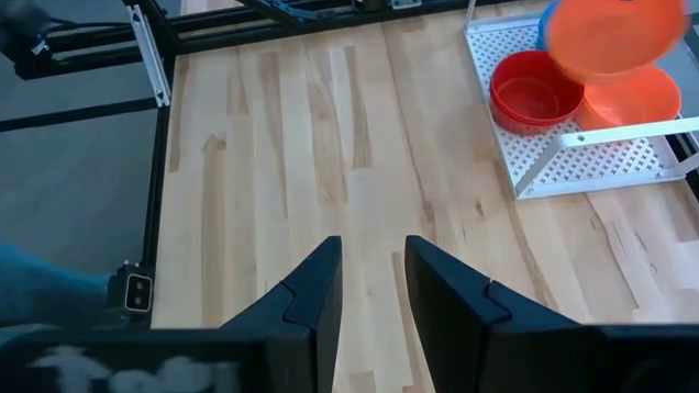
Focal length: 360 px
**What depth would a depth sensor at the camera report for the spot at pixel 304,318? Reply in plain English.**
It's roughly 6.1 cm from the lens.

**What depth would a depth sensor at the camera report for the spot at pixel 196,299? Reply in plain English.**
It's roughly 46.2 cm from the lens.

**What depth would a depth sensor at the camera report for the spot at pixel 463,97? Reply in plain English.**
It's roughly 55.2 cm from the lens.

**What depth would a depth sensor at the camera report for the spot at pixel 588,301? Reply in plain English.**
It's roughly 42.5 cm from the lens.

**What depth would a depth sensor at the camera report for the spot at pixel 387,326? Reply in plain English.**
It's roughly 43.2 cm from the lens.

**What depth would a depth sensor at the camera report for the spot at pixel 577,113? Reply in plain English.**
It's roughly 49.7 cm from the lens.

